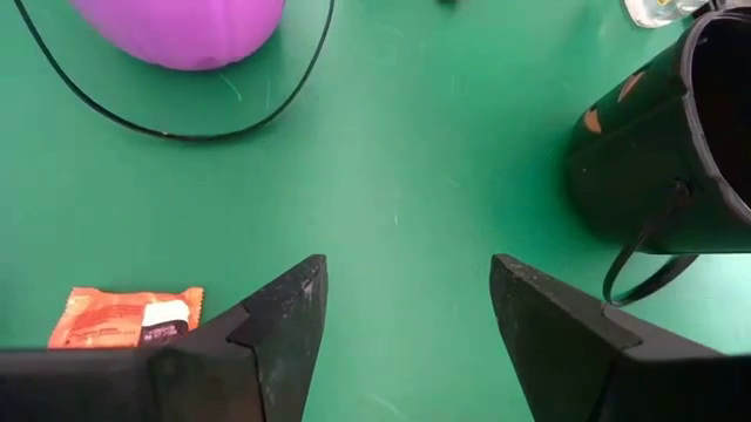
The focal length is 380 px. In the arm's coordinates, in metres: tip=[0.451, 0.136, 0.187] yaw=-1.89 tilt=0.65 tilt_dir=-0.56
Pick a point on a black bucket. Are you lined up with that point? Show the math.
Black bucket: at (669, 152)
Spot straight below the gripper: (342, 298)
Offset right in the picture ≈ 0.196 m
Offset up in the picture ≈ 0.089 m
Picture right, in the arm's axes = (cos(yaw), sin(yaw)) = (cos(-1.89), sin(-1.89)) = (-0.314, -0.949)
Picture up, in the arm's axes = (-sin(yaw), cos(yaw)) = (0.949, -0.314)
Move = offset right × picture right + offset up × picture up = 0.196 × (-0.314, -0.949) + 0.089 × (0.949, -0.314) = (0.023, -0.214) m
Goal = tip + move = (0.451, 0.136) + (0.023, -0.214) = (0.474, -0.078) m
Distance to move = √(0.023² + (-0.214)²) = 0.215 m
Lined up (within 0.02 m)? 0.215 ≥ 0.02, so no
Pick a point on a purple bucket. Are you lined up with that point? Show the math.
Purple bucket: at (176, 28)
Spot straight below the gripper: (342, 298)
Offset right in the picture ≈ -0.115 m
Offset up in the picture ≈ 0.153 m
Picture right, in the arm's axes = (cos(yaw), sin(yaw)) = (cos(-1.89), sin(-1.89)) = (-0.314, -0.949)
Picture up, in the arm's axes = (-sin(yaw), cos(yaw)) = (0.949, -0.314)
Move = offset right × picture right + offset up × picture up = -0.115 × (-0.314, -0.949) + 0.153 × (0.949, -0.314) = (0.181, 0.061) m
Goal = tip + move = (0.451, 0.136) + (0.181, 0.061) = (0.632, 0.197) m
Distance to move = √(0.181² + 0.061²) = 0.191 m
Lined up (within 0.02 m)? 0.191 ≥ 0.02, so no
